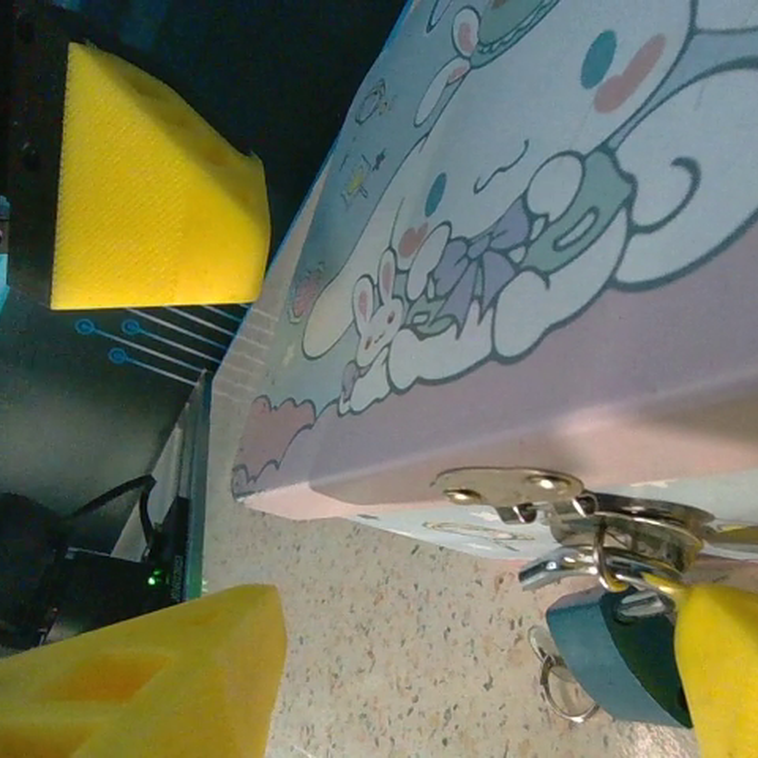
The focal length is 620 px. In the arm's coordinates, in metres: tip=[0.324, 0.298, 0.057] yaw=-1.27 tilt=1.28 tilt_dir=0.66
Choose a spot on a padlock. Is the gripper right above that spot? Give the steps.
Padlock: pixel (613, 654)
Spot straight below the gripper: (544, 631)
Offset right in the picture ≈ 0.014 m
Offset up in the picture ≈ -0.006 m
Picture right, in the arm's axes = (cos(yaw), sin(yaw)) = (cos(-1.27), sin(-1.27)) = (0.296, -0.955)
Picture up, in the arm's axes = (-sin(yaw), cos(yaw)) = (0.955, 0.296)
Move = offset right × picture right + offset up × picture up = 0.014 × (0.296, -0.955) + (-0.006) × (0.955, 0.296) = (-0.002, -0.015) m
Target = tip + move = (0.324, 0.298) + (-0.002, -0.015) = (0.322, 0.283) m
Distance to move = √((-0.002)² + (-0.015)²) = 0.015 m
Lined up (within 0.02 m)? 0.015 < 0.02, so yes
